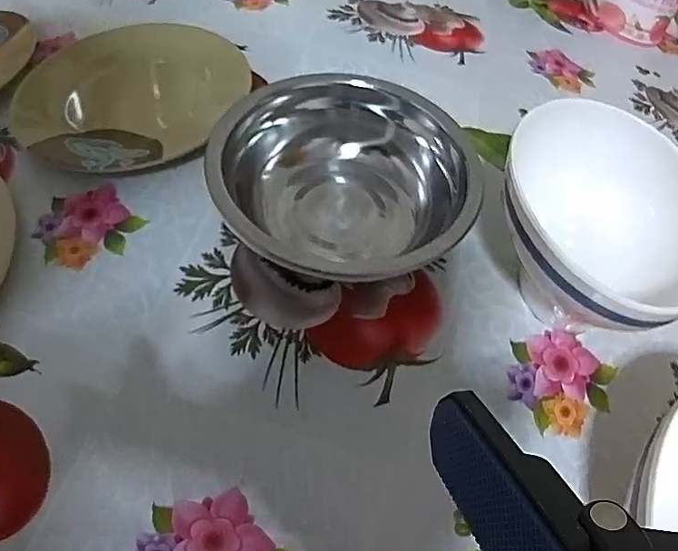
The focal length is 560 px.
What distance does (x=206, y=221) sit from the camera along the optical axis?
0.271 m

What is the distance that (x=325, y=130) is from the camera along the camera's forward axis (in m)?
0.287

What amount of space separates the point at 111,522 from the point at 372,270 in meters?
0.140

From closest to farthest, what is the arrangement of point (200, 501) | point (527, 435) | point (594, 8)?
point (200, 501)
point (527, 435)
point (594, 8)

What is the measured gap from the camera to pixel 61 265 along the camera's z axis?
0.247m

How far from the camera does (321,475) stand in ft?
0.686

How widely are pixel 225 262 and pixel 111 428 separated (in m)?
0.094

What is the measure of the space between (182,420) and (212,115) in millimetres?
167

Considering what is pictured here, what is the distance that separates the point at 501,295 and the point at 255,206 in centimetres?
12.8

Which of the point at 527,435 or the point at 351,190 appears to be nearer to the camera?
the point at 527,435

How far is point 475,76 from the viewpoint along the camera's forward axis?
0.363 metres

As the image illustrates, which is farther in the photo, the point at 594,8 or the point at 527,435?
the point at 594,8

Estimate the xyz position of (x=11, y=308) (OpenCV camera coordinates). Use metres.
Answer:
(-0.153, 0.018, 0.231)

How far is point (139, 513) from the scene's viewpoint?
190 millimetres

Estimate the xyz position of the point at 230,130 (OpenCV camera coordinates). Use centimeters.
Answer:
(-5.0, -6.8, 25.4)

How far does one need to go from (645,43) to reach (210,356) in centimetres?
46.4

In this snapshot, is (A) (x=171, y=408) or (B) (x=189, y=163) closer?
(A) (x=171, y=408)

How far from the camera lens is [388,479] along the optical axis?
0.690 ft

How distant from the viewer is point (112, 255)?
253 millimetres

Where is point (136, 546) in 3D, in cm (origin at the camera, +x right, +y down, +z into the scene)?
(-7.0, 10.5, 18.3)

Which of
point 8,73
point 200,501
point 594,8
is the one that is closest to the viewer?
point 200,501

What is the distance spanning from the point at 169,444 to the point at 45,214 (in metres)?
0.145

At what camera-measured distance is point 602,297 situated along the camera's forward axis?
0.187 metres
